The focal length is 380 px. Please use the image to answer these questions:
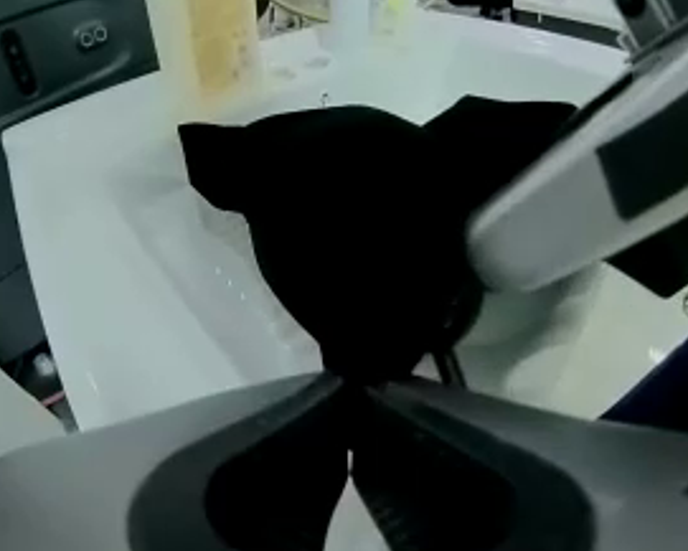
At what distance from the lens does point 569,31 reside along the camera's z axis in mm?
825

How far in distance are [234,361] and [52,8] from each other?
533 millimetres

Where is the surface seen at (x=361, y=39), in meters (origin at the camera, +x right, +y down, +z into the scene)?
(0.025, -0.325, 0.462)

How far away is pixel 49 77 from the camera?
39.6cm

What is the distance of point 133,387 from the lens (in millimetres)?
157

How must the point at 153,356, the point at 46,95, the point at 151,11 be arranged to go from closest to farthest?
the point at 153,356, the point at 151,11, the point at 46,95

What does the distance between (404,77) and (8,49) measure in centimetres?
55.2

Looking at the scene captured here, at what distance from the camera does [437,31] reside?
1.661 feet

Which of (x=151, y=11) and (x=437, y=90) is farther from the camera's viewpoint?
(x=437, y=90)

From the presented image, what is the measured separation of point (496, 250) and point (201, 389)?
134 mm

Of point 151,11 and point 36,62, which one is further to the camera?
point 36,62

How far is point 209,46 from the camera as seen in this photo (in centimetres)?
30.8

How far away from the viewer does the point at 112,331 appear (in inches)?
6.96

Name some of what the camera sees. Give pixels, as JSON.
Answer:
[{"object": "black cloth", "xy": [351, 219]}]

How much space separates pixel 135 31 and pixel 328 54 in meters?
0.31

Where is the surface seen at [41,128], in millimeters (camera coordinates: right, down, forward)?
(-312, -134, 312)

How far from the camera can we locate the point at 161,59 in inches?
12.71

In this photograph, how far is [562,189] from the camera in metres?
0.09
